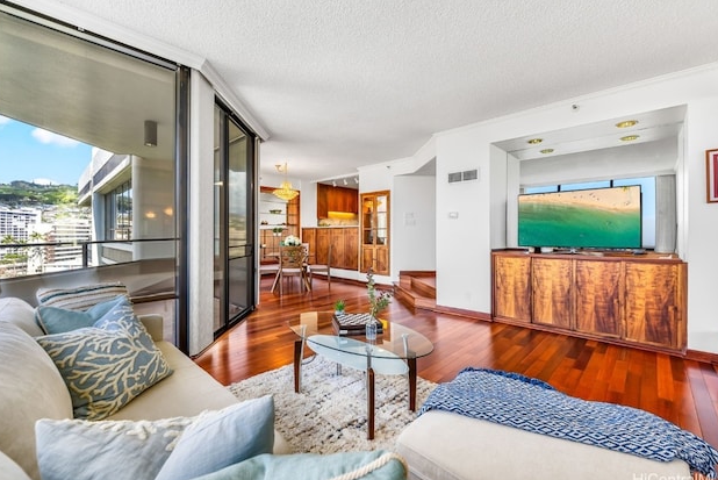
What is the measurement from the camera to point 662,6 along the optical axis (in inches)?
81.6

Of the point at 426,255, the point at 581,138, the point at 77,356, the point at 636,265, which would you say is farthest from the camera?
the point at 426,255

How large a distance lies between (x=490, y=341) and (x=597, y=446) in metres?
2.42

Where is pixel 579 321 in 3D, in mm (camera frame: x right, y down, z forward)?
(2421, 893, 3525)

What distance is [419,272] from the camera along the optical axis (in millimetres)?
6422

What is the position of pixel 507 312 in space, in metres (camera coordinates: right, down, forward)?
(1.88, 0.91, 4.05)

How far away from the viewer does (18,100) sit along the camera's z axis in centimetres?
201

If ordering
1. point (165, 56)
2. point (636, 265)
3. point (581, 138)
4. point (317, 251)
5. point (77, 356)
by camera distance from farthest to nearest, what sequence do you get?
1. point (317, 251)
2. point (581, 138)
3. point (636, 265)
4. point (165, 56)
5. point (77, 356)

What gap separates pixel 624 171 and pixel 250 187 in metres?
5.57

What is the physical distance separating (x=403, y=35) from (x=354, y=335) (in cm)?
225

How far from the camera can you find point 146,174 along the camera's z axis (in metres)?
2.80

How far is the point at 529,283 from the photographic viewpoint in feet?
12.7

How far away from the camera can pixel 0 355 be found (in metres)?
0.89

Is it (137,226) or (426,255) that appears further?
(426,255)

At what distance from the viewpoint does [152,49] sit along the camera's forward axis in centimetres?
250

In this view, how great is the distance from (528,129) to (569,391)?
290 cm

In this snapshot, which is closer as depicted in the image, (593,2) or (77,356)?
(77,356)

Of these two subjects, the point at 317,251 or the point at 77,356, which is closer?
the point at 77,356

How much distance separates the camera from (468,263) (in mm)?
4366

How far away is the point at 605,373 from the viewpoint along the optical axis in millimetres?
2599

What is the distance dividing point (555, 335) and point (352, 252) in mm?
4667

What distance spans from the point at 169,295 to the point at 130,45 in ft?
6.68

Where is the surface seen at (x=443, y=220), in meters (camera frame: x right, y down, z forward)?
(1.23, -0.29, 4.65)
